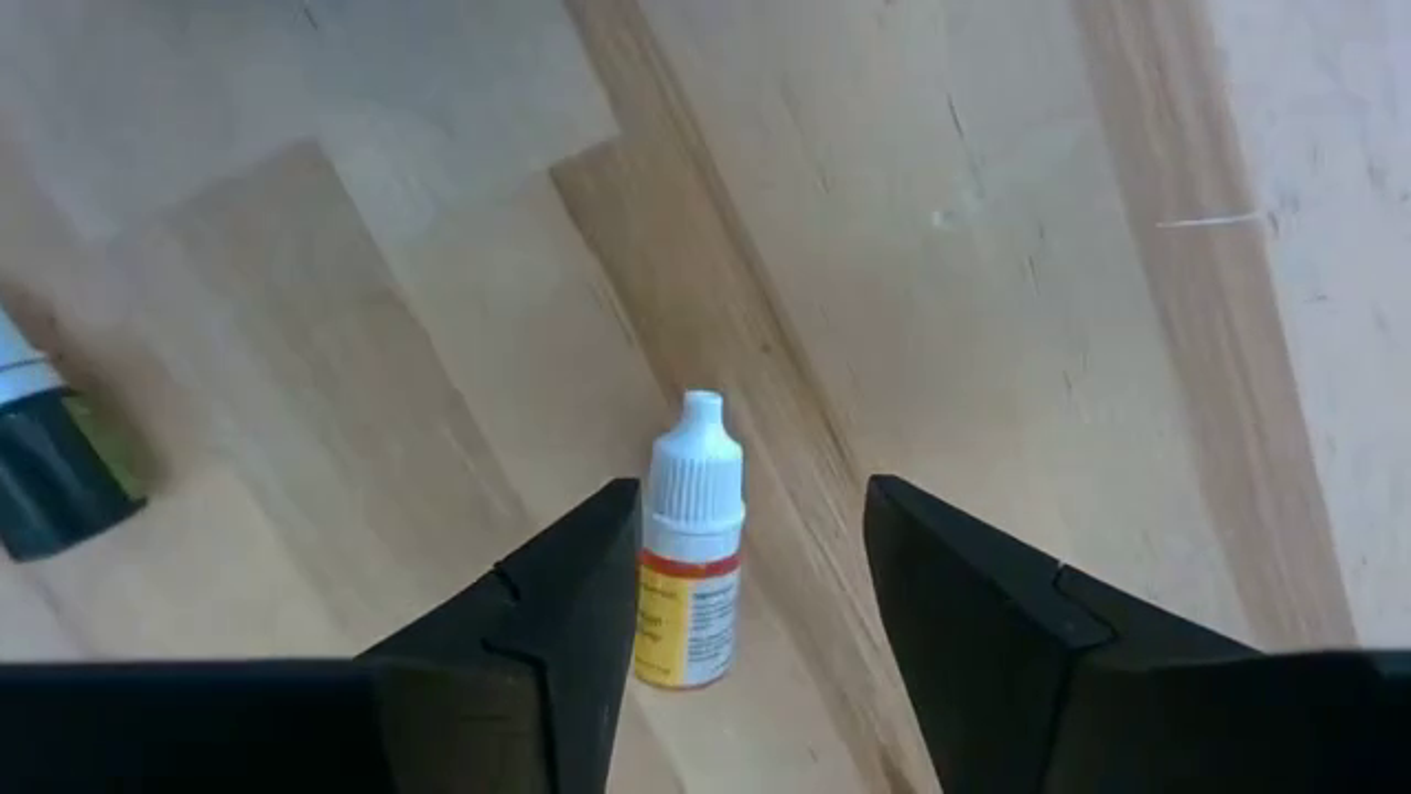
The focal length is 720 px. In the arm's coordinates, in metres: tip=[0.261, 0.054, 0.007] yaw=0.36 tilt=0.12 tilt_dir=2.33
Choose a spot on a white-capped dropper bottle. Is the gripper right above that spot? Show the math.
White-capped dropper bottle: pixel (688, 550)
Where the gripper would land: (765, 472)
Gap right in the image ≈ -0.013 m
Gap up in the image ≈ -0.006 m
Image right, in the arm's axes = (cos(yaw), sin(yaw)) = (cos(0.36), sin(0.36)) = (0.936, 0.352)
Image up, in the arm's axes = (-sin(yaw), cos(yaw)) = (-0.352, 0.936)
Move = gap right * image right + gap up * image up = -0.013 * (0.936, 0.352) + (-0.006) * (-0.352, 0.936) = (-0.010, -0.010) m
Target = tip + move = (0.261, 0.054) + (-0.010, -0.010) = (0.251, 0.044) m
Distance to move = sqrt((-0.010)^2 + (-0.010)^2) = 0.014 m
Lined up (within 0.02 m)? 0.014 < 0.02, so yes
